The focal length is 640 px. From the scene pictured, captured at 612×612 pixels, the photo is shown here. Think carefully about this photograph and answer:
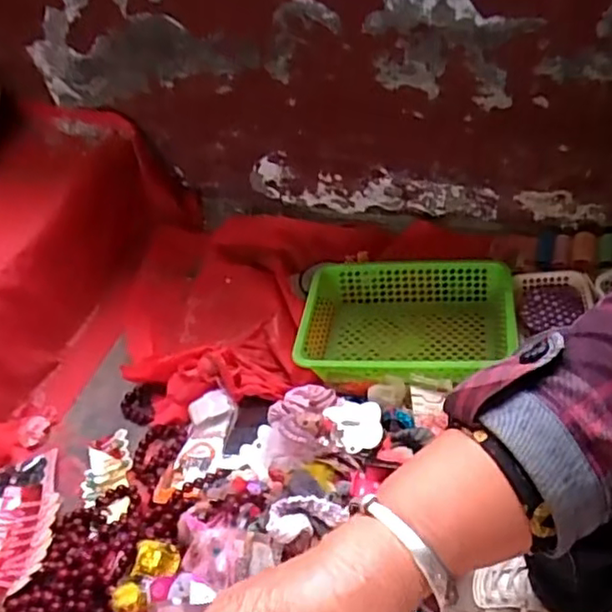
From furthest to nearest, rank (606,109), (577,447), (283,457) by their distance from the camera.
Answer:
(606,109), (283,457), (577,447)

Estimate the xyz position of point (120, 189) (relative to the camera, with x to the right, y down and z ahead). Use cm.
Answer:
(-35.0, -22.4, 132.4)

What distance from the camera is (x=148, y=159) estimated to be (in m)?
1.402

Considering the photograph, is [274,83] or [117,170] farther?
[117,170]

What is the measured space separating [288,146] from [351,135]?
5.95 inches

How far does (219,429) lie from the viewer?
987 mm

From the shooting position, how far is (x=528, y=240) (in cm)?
112.8

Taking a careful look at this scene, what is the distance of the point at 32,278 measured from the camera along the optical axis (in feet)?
3.803

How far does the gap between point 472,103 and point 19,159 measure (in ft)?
2.853

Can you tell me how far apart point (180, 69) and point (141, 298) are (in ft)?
1.423

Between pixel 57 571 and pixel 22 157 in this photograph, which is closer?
pixel 57 571

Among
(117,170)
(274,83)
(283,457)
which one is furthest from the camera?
(117,170)

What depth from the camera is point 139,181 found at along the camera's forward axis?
136.2 centimetres

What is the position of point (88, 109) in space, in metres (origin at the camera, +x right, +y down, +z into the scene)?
(-0.436, -0.404, 1.419)

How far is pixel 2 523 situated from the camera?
0.957m

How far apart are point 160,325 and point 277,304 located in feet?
0.759

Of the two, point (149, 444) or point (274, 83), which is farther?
point (274, 83)

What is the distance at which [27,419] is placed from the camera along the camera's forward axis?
111.4 cm

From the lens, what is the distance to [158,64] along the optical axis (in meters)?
1.268

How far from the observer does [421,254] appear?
1.232m

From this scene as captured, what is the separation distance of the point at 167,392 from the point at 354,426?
353 mm

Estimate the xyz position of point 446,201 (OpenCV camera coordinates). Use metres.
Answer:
(0.277, -0.203, 1.226)

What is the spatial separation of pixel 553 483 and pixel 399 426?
579mm
